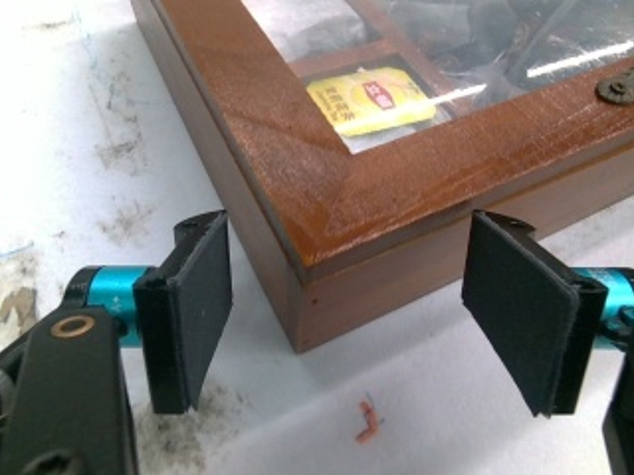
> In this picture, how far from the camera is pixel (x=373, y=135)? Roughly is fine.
Pixel (x=373, y=135) sits 0.11 m from the camera.
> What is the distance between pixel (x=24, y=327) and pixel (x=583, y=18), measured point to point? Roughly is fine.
The real-world distance between pixel (x=24, y=327) and pixel (x=583, y=18) is approximately 0.22 m.
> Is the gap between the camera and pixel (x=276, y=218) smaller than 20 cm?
yes
